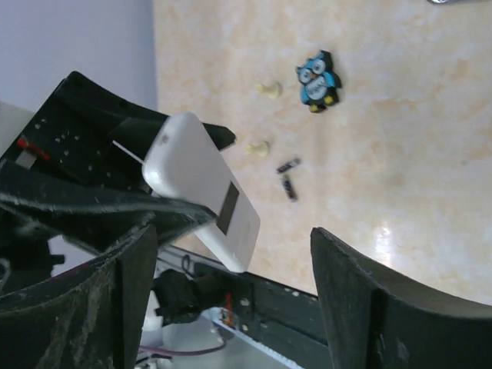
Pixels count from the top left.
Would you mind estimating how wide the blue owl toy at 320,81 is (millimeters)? My estimate is 51 mm.
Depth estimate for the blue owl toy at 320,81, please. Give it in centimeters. Roughly 42.7 cm.
